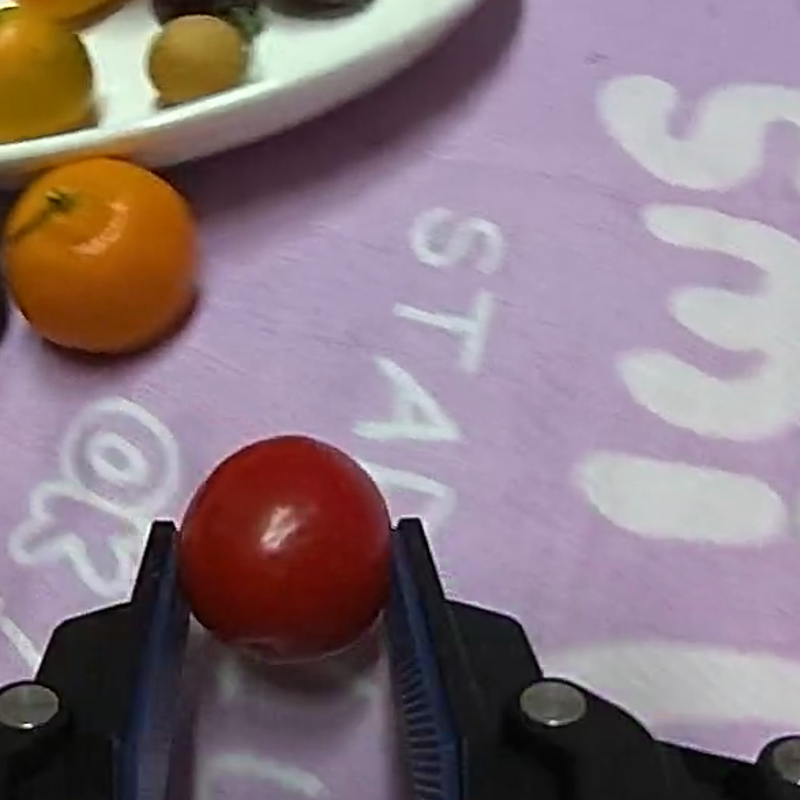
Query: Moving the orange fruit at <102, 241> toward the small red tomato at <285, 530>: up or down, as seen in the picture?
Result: down
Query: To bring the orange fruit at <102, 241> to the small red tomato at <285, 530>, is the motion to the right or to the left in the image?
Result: right
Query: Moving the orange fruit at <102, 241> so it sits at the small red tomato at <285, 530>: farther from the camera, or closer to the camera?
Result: closer
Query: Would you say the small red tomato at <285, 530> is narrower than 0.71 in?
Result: no
